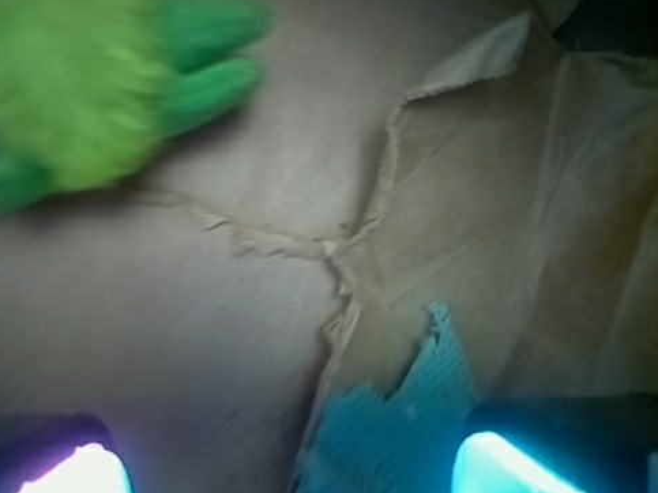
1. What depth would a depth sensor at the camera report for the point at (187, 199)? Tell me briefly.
Roughly 0.101 m.
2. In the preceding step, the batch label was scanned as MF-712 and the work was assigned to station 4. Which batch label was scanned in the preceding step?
MF-712
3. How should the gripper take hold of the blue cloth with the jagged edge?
Pinch a raised part gently.
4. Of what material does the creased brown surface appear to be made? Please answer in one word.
Paper
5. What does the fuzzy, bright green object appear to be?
It appears to be a plush toy.
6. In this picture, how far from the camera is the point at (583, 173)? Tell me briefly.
About 0.117 m.
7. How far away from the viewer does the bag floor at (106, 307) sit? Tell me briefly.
Its depth is about 0.096 m.
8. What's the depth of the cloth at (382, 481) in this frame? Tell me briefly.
Roughly 0.103 m.
